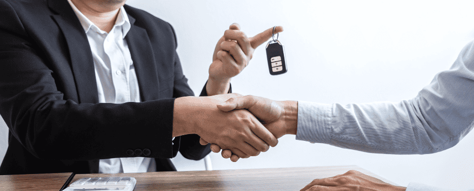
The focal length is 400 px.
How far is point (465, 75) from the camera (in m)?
0.650
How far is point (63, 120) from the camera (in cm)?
67.6
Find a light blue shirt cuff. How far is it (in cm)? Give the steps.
Location: (314, 122)
Edge pixels: (311, 102), (316, 142)
Size in the image = sqrt((316 - 311)**2 + (142 - 102)**2) = 40 px
Actual size ~ 7.5 cm
Distance from the camera = focal length * actual size / size in the image = 400 * 7.5 / 40 = 75.0 cm
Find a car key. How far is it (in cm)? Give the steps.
Location: (276, 56)
Edge pixels: (273, 27), (278, 74)
Size in the image = sqrt((278 - 273)**2 + (74 - 27)**2) = 47 px
Actual size ~ 9.4 cm
Distance from the camera = focal length * actual size / size in the image = 400 * 9.4 / 47 = 80.0 cm
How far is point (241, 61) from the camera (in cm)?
82.2
